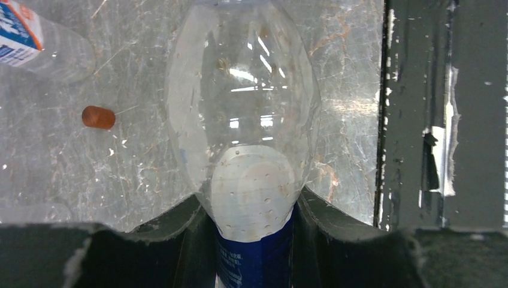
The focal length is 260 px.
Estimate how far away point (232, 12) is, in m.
0.078
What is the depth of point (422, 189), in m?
0.272
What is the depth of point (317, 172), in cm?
30.0
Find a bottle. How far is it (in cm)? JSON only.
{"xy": [43, 48], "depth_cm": 30.7}
